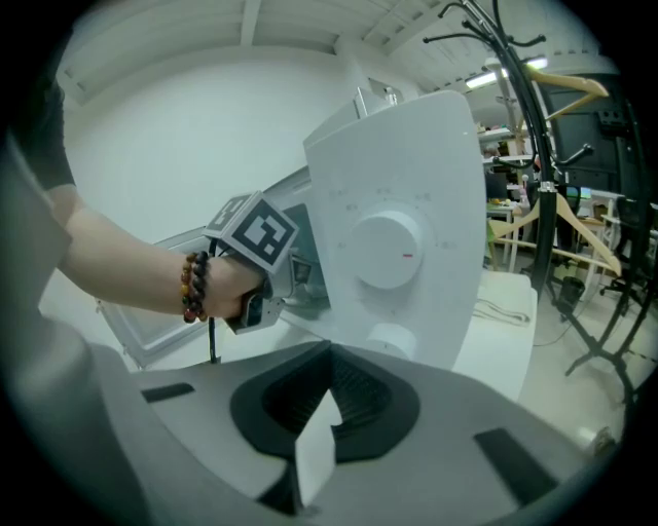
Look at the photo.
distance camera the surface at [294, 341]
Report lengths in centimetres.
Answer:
Around 25.3 cm
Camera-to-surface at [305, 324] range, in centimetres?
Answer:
Around 24.6 cm
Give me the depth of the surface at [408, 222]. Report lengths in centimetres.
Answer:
Around 6.3 cm
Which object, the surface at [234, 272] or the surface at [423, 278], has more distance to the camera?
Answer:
The surface at [234, 272]
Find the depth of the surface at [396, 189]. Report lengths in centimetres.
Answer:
Around 6.6 cm
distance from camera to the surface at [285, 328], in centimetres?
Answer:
Around 29.2 cm
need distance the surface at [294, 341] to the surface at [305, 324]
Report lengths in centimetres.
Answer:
Around 4.4 cm
